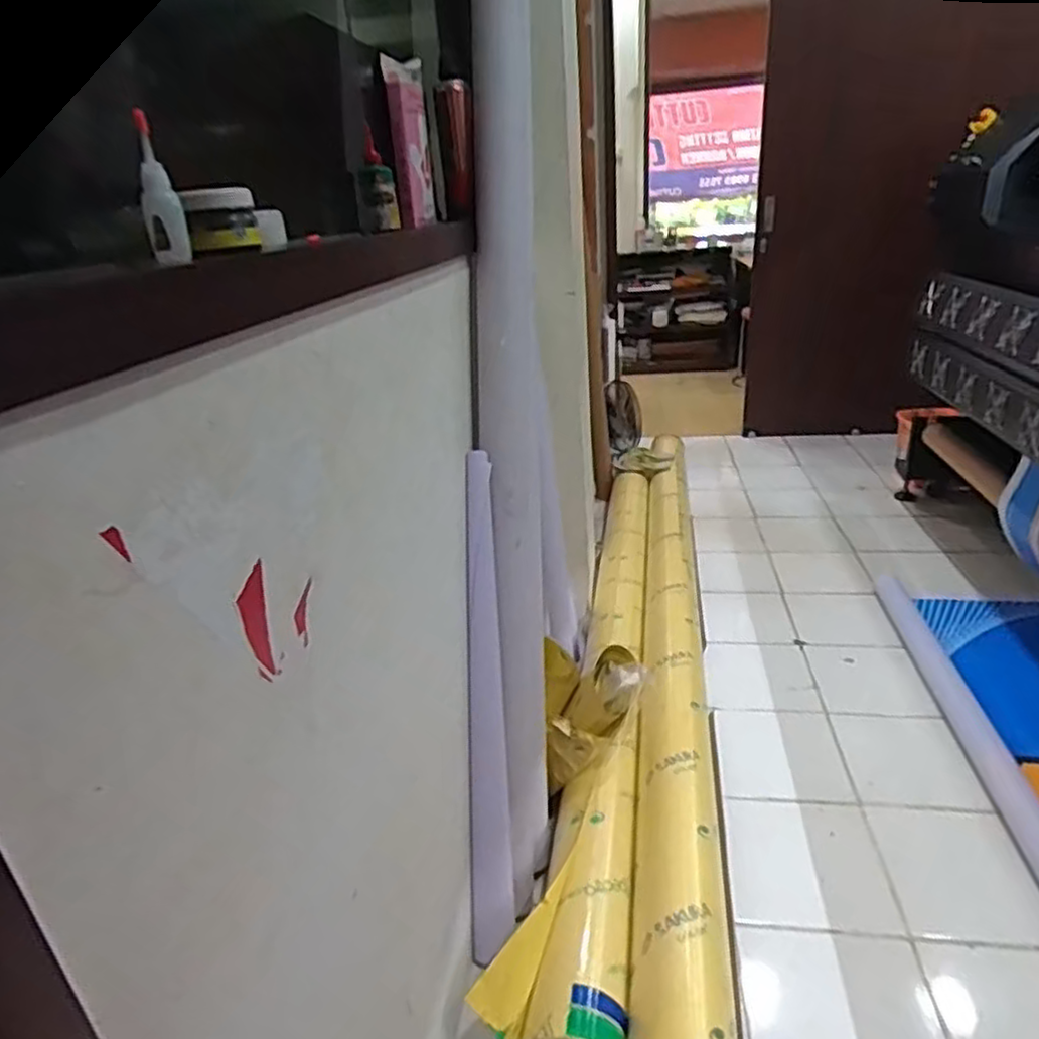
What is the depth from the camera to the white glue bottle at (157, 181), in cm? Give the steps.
Opposite edges: (139, 108), (175, 265)
Actual size across the view ≈ 11.3 cm
Size in the image = √((175 - 139)² + (265 - 108)²) = 161 px
Focal length ≈ 700 px
Distance from the camera = focal length · actual size / size in the image = 700 · 11.3 / 161 = 49.1 cm
